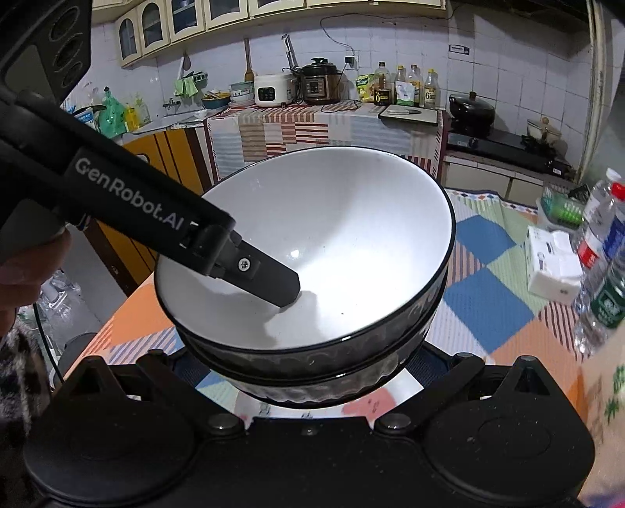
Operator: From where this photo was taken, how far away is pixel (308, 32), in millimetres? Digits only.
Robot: 1271
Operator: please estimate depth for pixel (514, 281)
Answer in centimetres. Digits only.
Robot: 38.6
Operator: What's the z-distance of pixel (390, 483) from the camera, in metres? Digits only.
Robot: 0.038
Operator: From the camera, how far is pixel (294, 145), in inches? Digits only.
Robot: 55.0
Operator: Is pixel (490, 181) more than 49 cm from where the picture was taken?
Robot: yep
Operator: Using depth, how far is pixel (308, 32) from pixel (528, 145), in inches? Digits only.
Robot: 53.5
